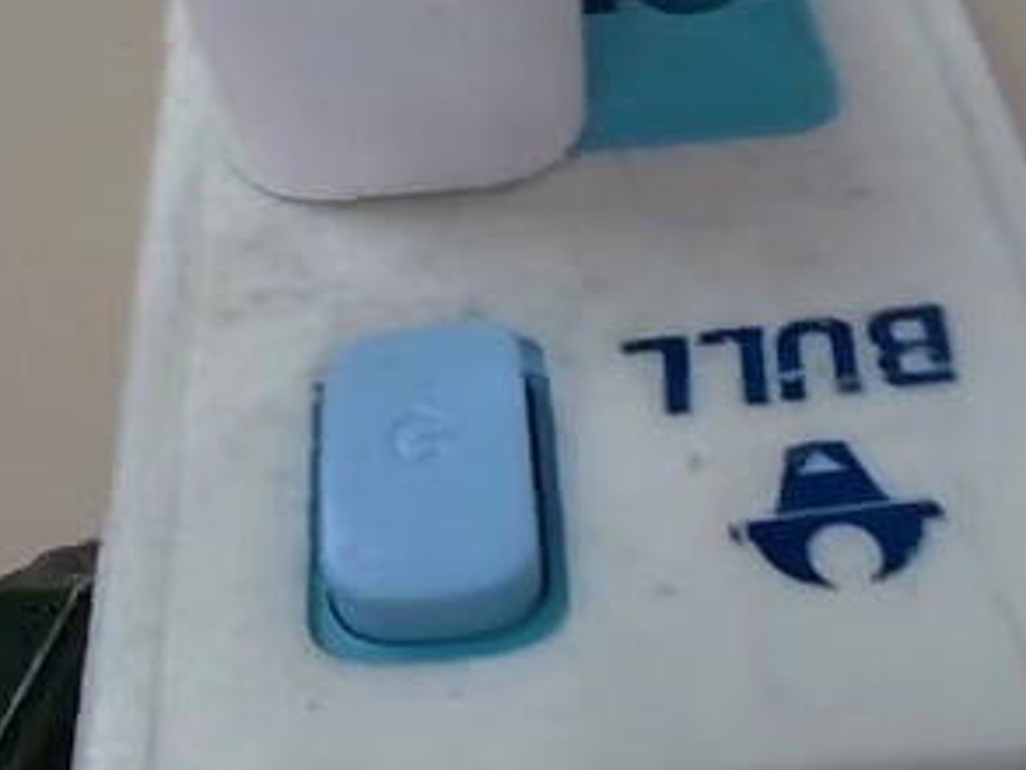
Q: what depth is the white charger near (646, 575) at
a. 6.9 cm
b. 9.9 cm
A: a
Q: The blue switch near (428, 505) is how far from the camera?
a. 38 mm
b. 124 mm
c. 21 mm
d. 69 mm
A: d
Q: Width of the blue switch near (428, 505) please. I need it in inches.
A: 0.4 in
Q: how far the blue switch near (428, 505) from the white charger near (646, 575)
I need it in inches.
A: 0.4 in
